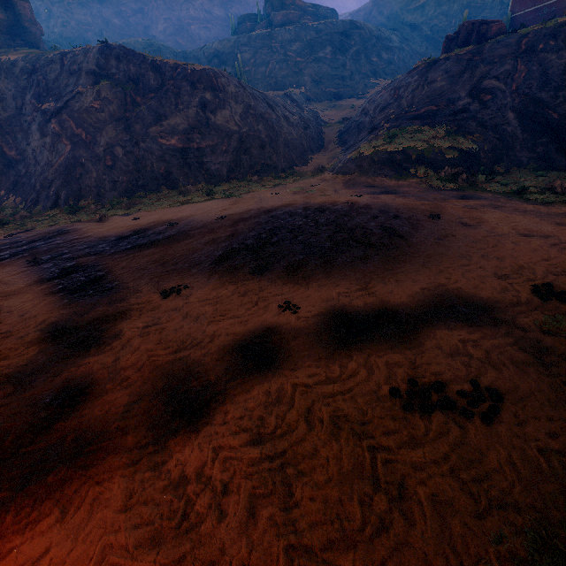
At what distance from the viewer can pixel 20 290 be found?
9.36 metres

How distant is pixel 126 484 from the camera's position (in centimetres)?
359

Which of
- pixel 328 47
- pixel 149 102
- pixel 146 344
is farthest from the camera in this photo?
pixel 328 47

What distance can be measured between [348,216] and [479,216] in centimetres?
504

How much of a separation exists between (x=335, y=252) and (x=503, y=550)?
7.58m

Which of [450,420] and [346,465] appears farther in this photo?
[450,420]

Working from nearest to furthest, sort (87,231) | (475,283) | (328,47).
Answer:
(475,283) < (87,231) < (328,47)

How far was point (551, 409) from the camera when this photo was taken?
12.5 ft

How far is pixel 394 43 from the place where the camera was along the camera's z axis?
5203 cm

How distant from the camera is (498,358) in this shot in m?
4.66

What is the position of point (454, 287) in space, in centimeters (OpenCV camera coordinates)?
(406, 12, 671)

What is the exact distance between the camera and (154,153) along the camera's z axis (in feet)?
77.5

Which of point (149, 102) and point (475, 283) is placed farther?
point (149, 102)

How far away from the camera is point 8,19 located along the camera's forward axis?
3847 cm

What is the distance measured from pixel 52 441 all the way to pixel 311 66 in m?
60.1

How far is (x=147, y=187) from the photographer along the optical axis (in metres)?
22.6

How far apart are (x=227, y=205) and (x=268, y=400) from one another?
14.9m

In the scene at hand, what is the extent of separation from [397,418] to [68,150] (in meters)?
30.7

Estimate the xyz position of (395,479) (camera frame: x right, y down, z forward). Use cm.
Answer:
(129, 225, 324)

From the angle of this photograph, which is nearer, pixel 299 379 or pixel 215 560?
pixel 215 560

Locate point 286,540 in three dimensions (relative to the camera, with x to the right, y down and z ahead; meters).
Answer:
(0.03, 2.57, 2.82)

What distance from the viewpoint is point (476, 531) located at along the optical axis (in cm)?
283

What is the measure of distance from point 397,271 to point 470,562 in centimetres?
605
